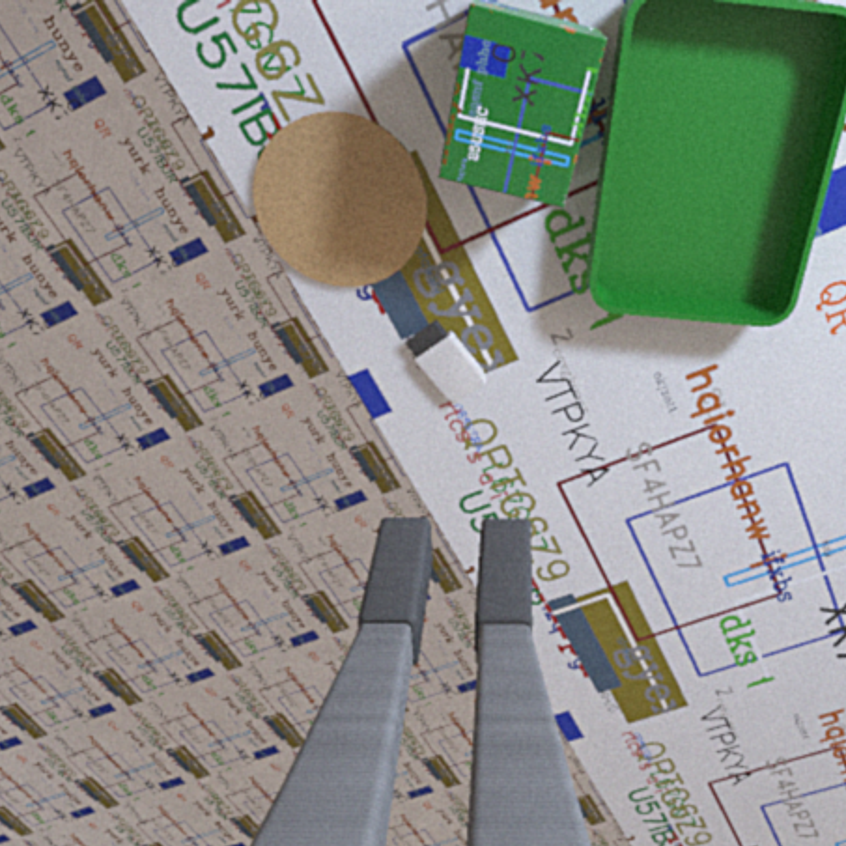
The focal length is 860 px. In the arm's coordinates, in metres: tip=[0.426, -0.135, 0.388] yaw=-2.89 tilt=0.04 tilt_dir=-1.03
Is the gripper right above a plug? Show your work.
Plug: pixel (445, 361)
Spot straight below the gripper: (505, 170)
Gap right in the picture ~ -0.036 m
Gap up in the picture ~ -0.122 m
Picture right, in the arm's axes = (cos(yaw), sin(yaw)) = (cos(-2.89), sin(-2.89)) = (-0.969, -0.249)
Picture up, in the arm's axes = (-sin(yaw), cos(yaw)) = (0.249, -0.969)
Move = gap right * picture right + gap up * picture up = -0.036 * (-0.969, -0.249) + (-0.122) * (0.249, -0.969) = (0.005, 0.127) m
Target = tip + move = (0.426, -0.135) + (0.005, 0.127) = (0.431, -0.008) m
Distance to move = sqrt(0.005**2 + 0.127**2) = 0.127 m
Lined up (within 0.02 m)? 0.127 >= 0.02, so no
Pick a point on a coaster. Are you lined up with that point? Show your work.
Coaster: pixel (340, 198)
Spot straight below the gripper: (505, 170)
Gap right in the picture ~ -0.090 m
Gap up in the picture ~ -0.029 m
Picture right, in the arm's axes = (cos(yaw), sin(yaw)) = (cos(-2.89), sin(-2.89)) = (-0.969, -0.249)
Picture up, in the arm's axes = (-sin(yaw), cos(yaw)) = (0.249, -0.969)
Move = gap right * picture right + gap up * picture up = -0.090 * (-0.969, -0.249) + (-0.029) * (0.249, -0.969) = (0.080, 0.051) m
Target = tip + move = (0.426, -0.135) + (0.080, 0.051) = (0.506, -0.084) m
Distance to move = sqrt(0.080**2 + 0.051**2) = 0.095 m
Lined up (within 0.02 m)? 0.095 >= 0.02, so no
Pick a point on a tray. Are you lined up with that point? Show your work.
Tray: pixel (719, 155)
Spot straight below the gripper: (505, 170)
Gap right in the picture ~ 0.112 m
Gap up in the picture ~ -0.004 m
Picture right, in the arm's axes = (cos(yaw), sin(yaw)) = (cos(-2.89), sin(-2.89)) = (-0.969, -0.249)
Picture up, in the arm's axes = (-sin(yaw), cos(yaw)) = (0.249, -0.969)
Move = gap right * picture right + gap up * picture up = 0.112 * (-0.969, -0.249) + (-0.004) * (0.249, -0.969) = (-0.110, -0.024) m
Target = tip + move = (0.426, -0.135) + (-0.110, -0.024) = (0.316, -0.159) m
Distance to move = sqrt((-0.110)**2 + (-0.024)**2) = 0.113 m
Lined up (within 0.02 m)? 0.113 >= 0.02, so no
